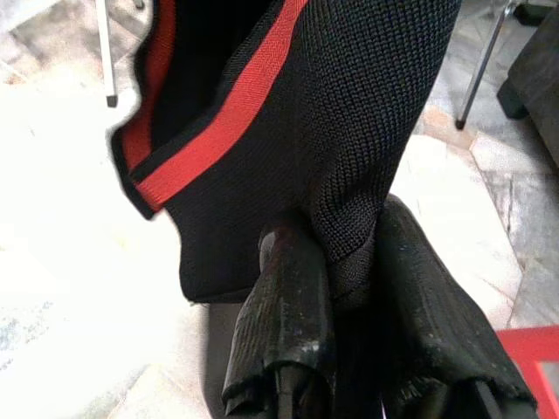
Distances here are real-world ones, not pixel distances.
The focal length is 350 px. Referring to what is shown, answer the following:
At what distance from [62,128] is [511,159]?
1.309m

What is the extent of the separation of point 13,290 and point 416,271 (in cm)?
86.1

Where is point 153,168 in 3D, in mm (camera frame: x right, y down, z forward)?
(-51, -15, 141)

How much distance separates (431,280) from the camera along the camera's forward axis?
62 millimetres

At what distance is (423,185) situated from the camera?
1005 millimetres

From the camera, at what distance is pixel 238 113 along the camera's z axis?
0.114m

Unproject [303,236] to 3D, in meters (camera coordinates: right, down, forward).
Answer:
(0.005, 0.006, 0.068)

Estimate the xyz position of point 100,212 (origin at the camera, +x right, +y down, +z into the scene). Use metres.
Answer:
(-0.407, 0.016, 0.803)

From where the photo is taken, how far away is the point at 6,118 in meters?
0.871

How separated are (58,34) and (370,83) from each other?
1.252 m

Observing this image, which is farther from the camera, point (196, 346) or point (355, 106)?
point (196, 346)

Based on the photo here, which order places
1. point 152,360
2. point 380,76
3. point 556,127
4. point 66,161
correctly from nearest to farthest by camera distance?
point 380,76 → point 152,360 → point 66,161 → point 556,127

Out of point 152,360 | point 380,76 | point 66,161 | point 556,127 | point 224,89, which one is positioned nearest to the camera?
point 380,76

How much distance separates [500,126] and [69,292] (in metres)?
1.351

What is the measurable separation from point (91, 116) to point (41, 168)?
18.2 centimetres

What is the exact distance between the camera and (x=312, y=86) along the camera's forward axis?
0.070m

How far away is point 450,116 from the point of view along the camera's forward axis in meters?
1.173

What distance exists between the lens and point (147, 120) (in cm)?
16.0

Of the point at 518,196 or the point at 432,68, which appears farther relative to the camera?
the point at 518,196

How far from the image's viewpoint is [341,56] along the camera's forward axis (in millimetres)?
64

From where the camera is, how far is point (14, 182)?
0.802 m

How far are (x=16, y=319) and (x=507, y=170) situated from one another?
1.329 metres

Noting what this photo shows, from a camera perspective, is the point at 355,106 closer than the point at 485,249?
Yes
